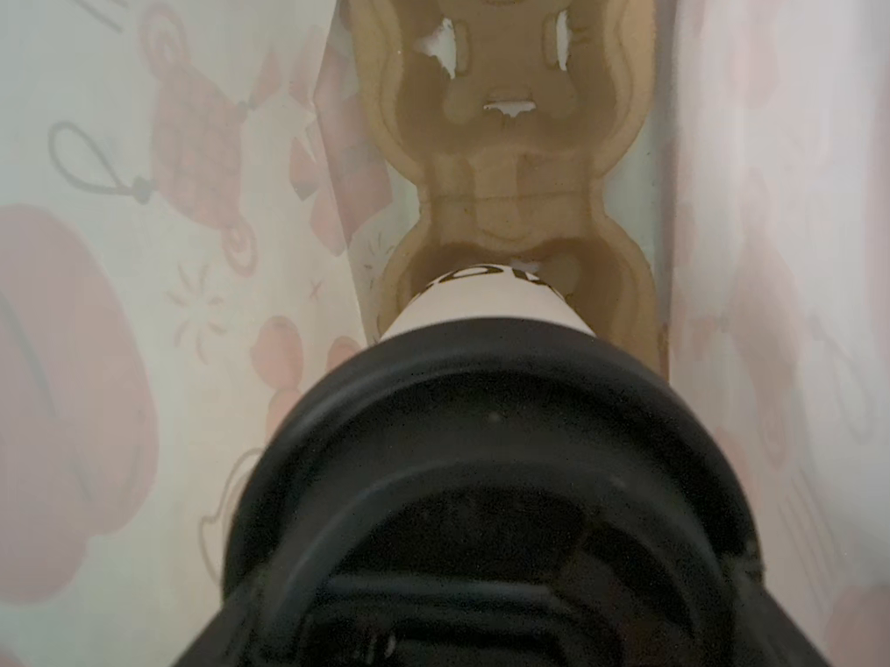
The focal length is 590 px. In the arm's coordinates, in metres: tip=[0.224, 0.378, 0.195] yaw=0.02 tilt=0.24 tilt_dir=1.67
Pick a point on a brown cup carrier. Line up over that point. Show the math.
Brown cup carrier: pixel (507, 129)
Going straight down, the gripper lands at: (480, 588)
Error right in the picture ~ 0.007 m
Error up in the picture ~ 0.063 m
Picture right, in the arm's axes = (cos(yaw), sin(yaw)) = (cos(0.02), sin(0.02)) = (1.000, 0.020)
Picture up, in the arm's axes = (-sin(yaw), cos(yaw)) = (-0.020, 1.000)
Move = error right * picture right + error up * picture up = 0.007 * (1.000, 0.020) + 0.063 * (-0.020, 1.000) = (0.006, 0.063) m
Target = tip + move = (0.224, 0.378) + (0.006, 0.063) = (0.230, 0.441) m
Distance to move = sqrt(0.006**2 + 0.063**2) = 0.063 m
Already lined up (within 0.02 m)? 0.063 >= 0.02, so no
